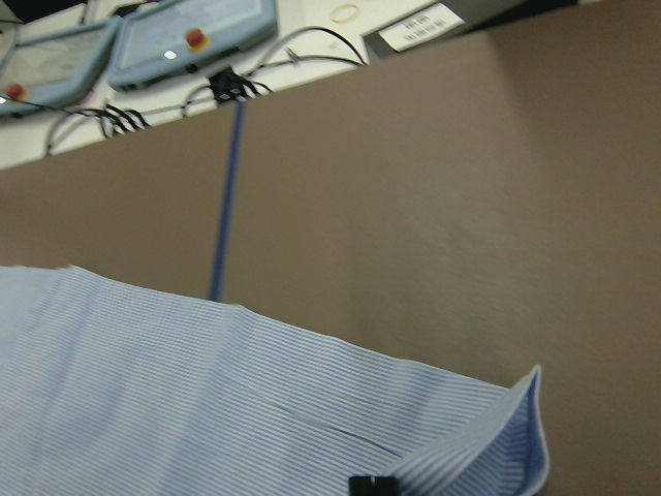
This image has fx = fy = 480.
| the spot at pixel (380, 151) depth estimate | 39.1 centimetres |
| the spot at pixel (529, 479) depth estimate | 22.3 centimetres |
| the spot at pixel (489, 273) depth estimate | 30.0 centimetres |
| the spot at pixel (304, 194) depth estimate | 38.9 centimetres |
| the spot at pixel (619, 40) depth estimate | 38.1 centimetres |
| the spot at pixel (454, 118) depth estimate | 38.6 centimetres |
